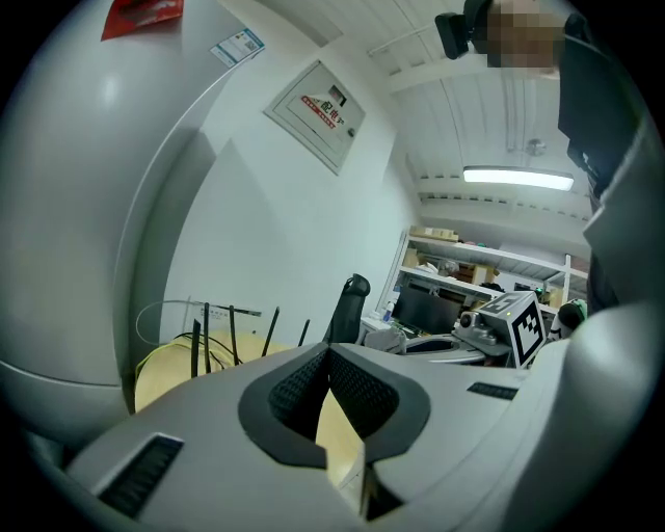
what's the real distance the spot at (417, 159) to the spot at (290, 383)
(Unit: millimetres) Just about 2764 mm.
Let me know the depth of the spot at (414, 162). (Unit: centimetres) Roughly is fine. It's roughly 199 cm from the lens.
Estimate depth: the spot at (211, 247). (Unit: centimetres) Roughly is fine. Maybe 49 cm.
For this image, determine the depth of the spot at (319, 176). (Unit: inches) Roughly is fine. Approximately 29 in.
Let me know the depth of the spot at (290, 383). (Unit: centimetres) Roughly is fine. It's 6 cm away.
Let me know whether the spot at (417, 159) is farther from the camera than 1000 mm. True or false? True.
